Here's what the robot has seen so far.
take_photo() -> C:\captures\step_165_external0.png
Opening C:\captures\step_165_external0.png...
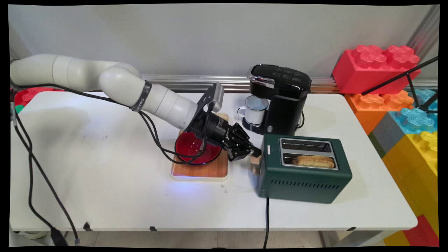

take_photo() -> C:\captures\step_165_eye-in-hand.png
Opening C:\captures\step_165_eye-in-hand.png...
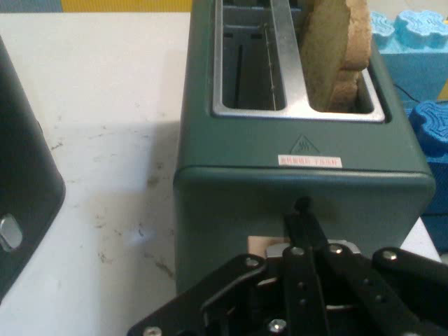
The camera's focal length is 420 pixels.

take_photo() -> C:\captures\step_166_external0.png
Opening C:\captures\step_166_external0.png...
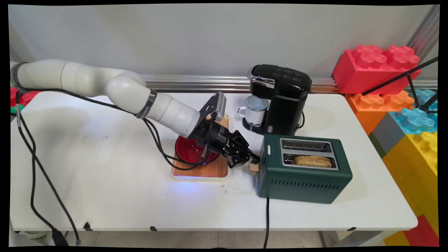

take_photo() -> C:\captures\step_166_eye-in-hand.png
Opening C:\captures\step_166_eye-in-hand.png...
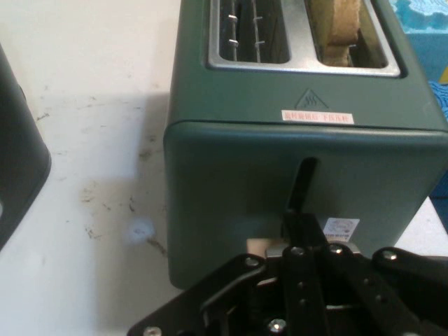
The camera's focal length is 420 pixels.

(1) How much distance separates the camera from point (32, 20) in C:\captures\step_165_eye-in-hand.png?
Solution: Point (32, 20) in C:\captures\step_165_eye-in-hand.png sits about 56.5 centimeters away.
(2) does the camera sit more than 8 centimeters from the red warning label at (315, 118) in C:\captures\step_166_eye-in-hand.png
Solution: yes
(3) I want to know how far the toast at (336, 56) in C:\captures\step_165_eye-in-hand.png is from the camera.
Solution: Depth: 24.4 centimeters.
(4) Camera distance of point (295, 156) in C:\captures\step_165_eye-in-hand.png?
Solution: About 20.3 centimeters.
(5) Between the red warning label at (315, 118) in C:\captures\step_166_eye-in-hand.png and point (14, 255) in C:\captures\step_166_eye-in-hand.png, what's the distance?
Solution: Just about 23.6 centimeters.
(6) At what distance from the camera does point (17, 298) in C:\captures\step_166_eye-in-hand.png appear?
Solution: I'd estimate 28.0 centimeters.
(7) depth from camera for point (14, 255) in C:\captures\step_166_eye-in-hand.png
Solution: Point (14, 255) in C:\captures\step_166_eye-in-hand.png sits about 29.9 centimeters away.
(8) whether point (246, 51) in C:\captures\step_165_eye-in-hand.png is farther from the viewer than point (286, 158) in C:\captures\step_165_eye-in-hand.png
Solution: yes
